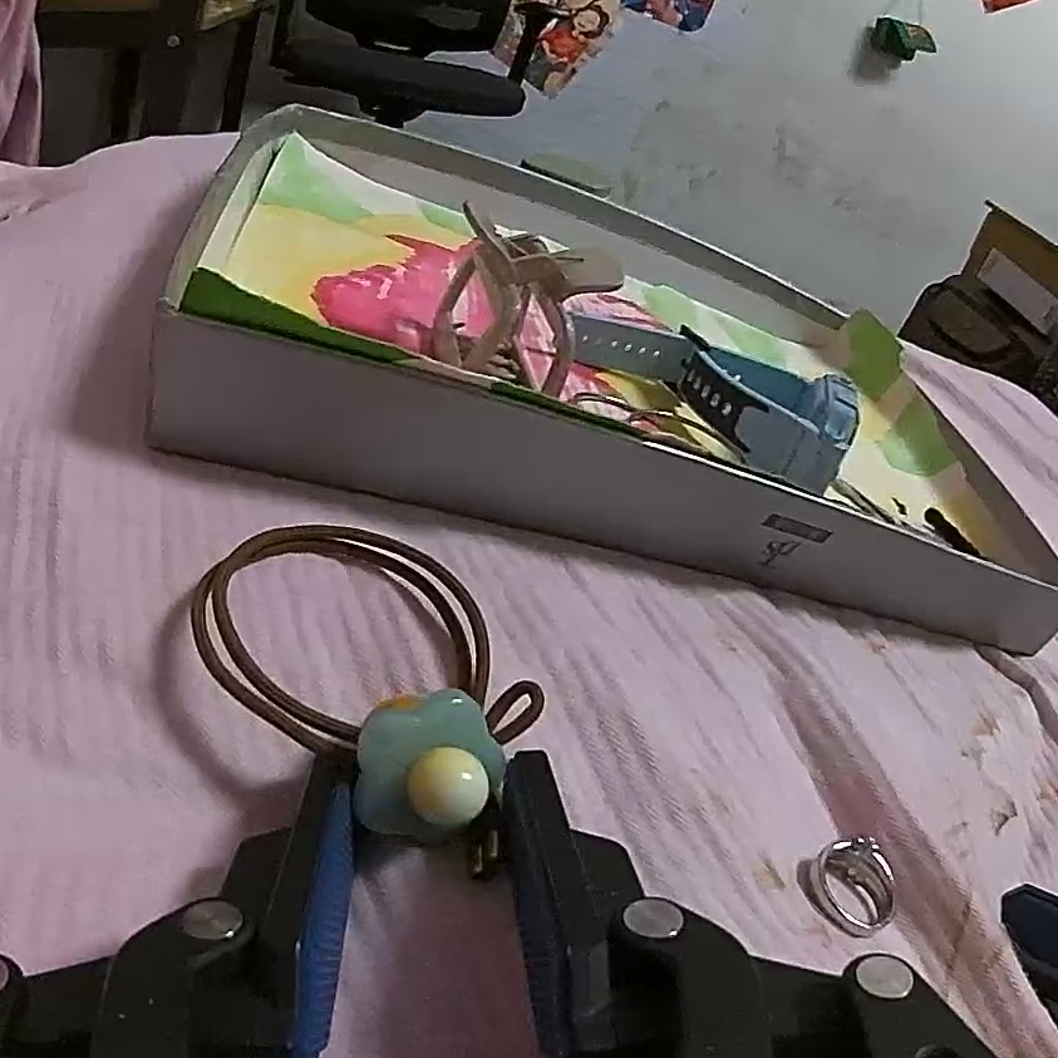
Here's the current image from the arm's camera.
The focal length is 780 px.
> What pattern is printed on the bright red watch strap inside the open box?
The watch strap is blue, not red.
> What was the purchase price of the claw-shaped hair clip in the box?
The photo cannot show its price.
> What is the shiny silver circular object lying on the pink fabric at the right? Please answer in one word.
Ring
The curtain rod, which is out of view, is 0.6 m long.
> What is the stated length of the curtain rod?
It is 0.6 m.
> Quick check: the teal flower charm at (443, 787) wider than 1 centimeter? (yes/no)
Yes
